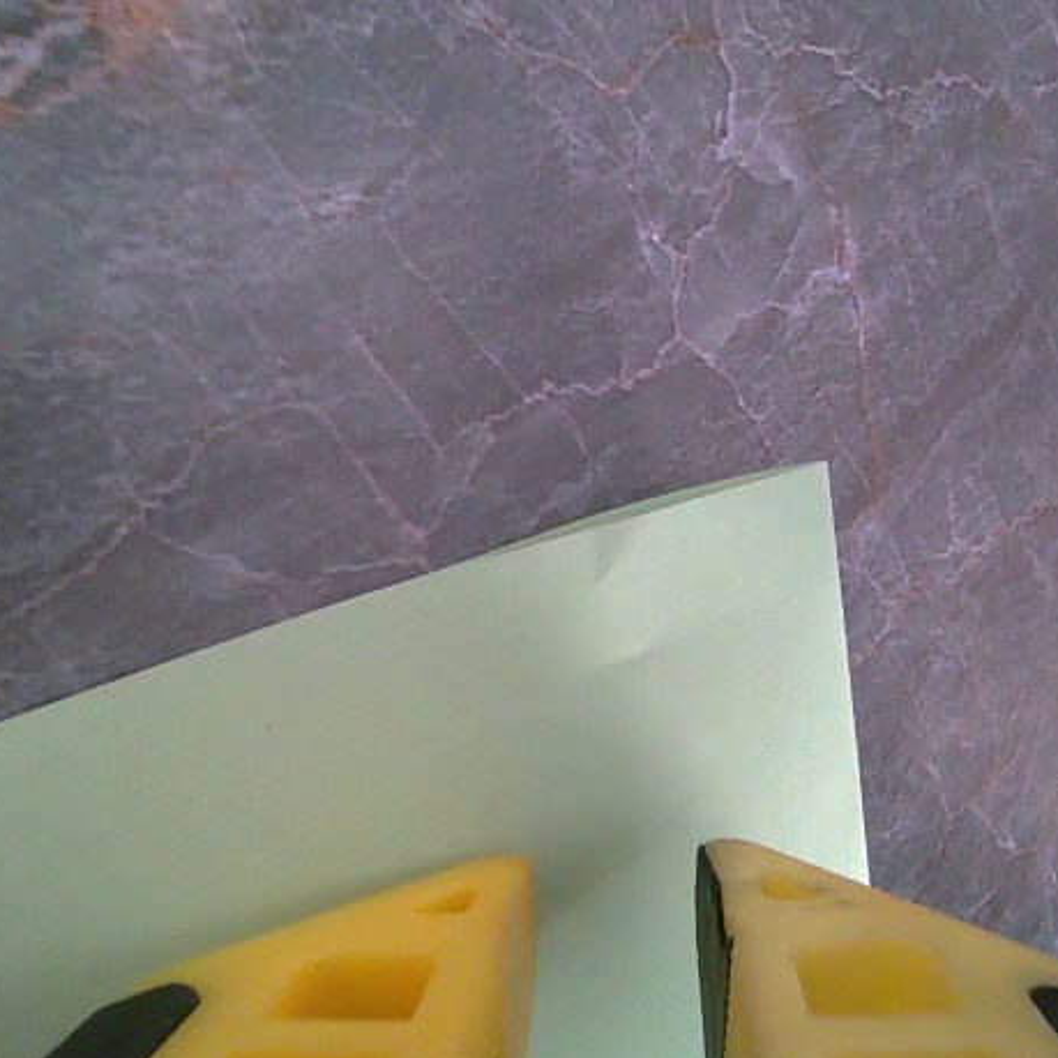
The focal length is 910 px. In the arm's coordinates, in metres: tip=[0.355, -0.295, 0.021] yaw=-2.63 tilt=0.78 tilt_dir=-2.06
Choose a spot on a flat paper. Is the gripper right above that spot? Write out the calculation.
Flat paper: pixel (452, 738)
Going straight down, the gripper lands at: (576, 871)
Offset right in the picture ≈ -0.014 m
Offset up in the picture ≈ 0.017 m
Picture right, in the arm's axes = (cos(yaw), sin(yaw)) = (cos(-2.63), sin(-2.63)) = (-0.872, -0.490)
Picture up, in the arm's axes = (-sin(yaw), cos(yaw)) = (0.490, -0.872)
Move = offset right · picture right + offset up · picture up = -0.014 · (-0.872, -0.490) + 0.017 · (0.490, -0.872) = (0.021, -0.008) m
Goal = tip + move = (0.355, -0.295) + (0.021, -0.008) = (0.376, -0.303) m
Length of the move = √(0.021² + (-0.008)²) = 0.022 m
Lined up (within 0.02 m)? 0.022 ≥ 0.02, so no
